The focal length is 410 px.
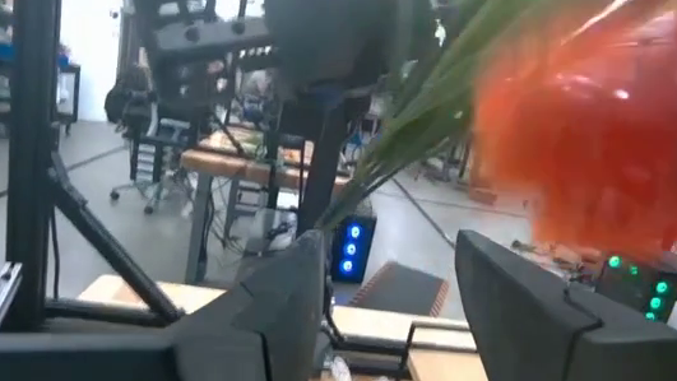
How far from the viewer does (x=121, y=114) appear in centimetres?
173.6

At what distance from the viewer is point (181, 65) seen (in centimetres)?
18.8

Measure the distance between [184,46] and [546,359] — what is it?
0.18 m

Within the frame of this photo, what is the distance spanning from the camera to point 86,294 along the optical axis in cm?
68.0

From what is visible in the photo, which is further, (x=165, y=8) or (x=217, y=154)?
(x=217, y=154)

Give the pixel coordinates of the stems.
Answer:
(459, 71)

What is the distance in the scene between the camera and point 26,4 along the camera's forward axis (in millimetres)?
468

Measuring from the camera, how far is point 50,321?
1.912 feet

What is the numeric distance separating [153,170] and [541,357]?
1.98 m

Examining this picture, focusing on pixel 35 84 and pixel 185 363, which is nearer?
pixel 185 363

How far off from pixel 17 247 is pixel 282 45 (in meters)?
0.53

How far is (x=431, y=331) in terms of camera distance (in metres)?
0.48

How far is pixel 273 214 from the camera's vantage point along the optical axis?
299.8 centimetres

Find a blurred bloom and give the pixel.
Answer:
(638, 122)

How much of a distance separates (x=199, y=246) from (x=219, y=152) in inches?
17.15

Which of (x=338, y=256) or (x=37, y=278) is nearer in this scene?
(x=37, y=278)

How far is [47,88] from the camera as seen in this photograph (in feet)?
1.64

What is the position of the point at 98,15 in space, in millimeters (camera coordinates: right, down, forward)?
(-2409, -1760, 4200)

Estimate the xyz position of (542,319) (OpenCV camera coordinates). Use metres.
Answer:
(0.034, 0.021, 0.067)
